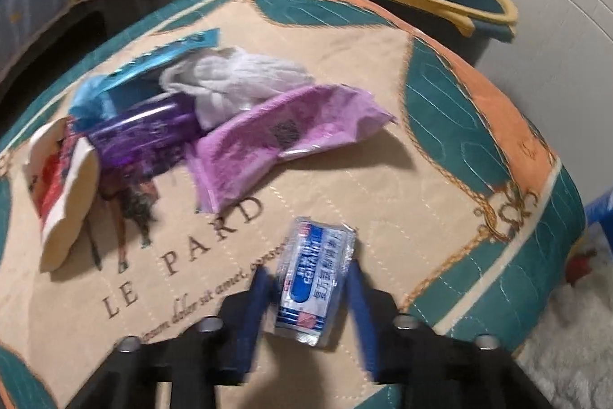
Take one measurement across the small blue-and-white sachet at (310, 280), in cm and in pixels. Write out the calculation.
Physical size ≈ 5.3 cm
Edges: (296, 341), (324, 223)
Apparent size = √((324 − 296)² + (341 − 223)²) = 121 px
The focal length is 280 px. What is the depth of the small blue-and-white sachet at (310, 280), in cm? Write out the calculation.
Distance from the camera = focal length × physical size ÷ apparent size = 280 × 5.3 ÷ 121 = 12.3 cm
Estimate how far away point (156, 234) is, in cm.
13.6
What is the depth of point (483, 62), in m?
0.461
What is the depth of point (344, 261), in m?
0.119
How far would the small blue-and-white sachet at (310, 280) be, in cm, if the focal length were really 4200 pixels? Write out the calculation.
Distance from the camera = focal length × physical size ÷ apparent size = 4200 × 5.3 ÷ 121 = 184.0 cm
